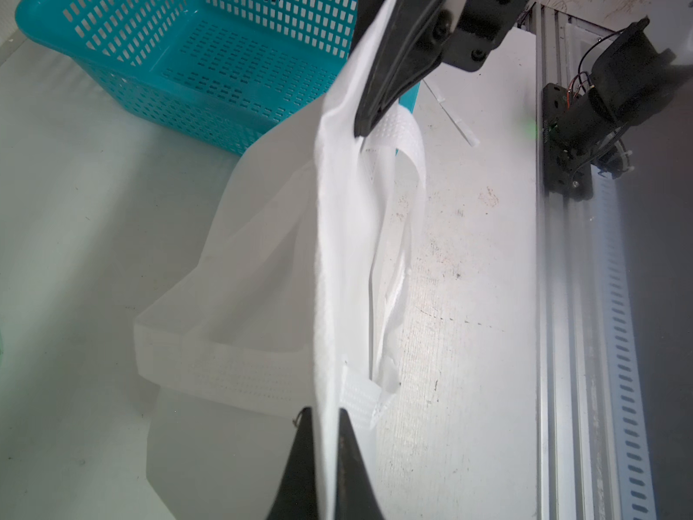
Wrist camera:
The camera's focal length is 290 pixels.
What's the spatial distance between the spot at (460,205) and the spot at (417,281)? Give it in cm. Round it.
13

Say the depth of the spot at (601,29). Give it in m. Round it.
0.62

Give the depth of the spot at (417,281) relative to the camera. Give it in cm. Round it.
35

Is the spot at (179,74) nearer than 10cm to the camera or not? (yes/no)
No.

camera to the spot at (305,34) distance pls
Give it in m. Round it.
0.40

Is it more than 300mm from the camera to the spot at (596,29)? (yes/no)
Yes.

